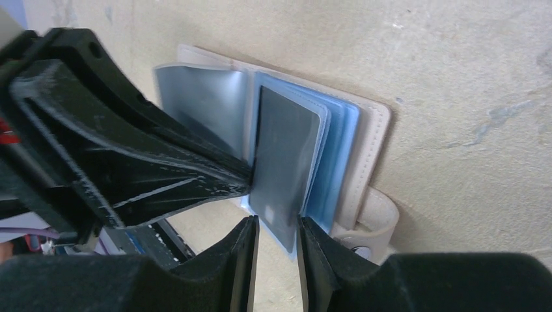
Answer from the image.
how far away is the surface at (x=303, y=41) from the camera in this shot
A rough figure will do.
Approximately 6 inches.
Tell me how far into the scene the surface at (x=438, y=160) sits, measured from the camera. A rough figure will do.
Approximately 5 inches.
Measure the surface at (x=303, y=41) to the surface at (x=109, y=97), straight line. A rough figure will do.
Approximately 4 inches.
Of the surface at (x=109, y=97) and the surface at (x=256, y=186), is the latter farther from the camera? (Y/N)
Y.
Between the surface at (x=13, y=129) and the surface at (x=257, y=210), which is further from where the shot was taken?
The surface at (x=257, y=210).
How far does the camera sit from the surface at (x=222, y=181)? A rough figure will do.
Approximately 7 inches.
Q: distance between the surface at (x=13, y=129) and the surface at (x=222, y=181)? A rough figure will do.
Approximately 4 inches.
